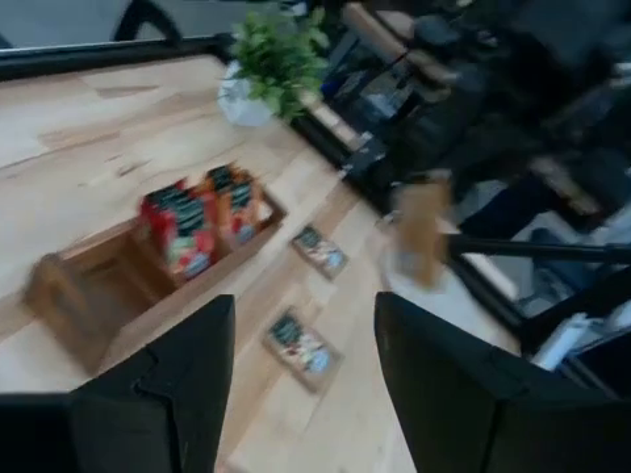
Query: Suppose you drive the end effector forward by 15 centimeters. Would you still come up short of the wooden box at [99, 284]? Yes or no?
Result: Yes
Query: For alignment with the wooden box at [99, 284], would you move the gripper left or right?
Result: left
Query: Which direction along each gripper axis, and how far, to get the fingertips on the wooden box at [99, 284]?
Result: Left by 14.9 centimeters; down by 9.5 centimeters; forward by 21.4 centimeters
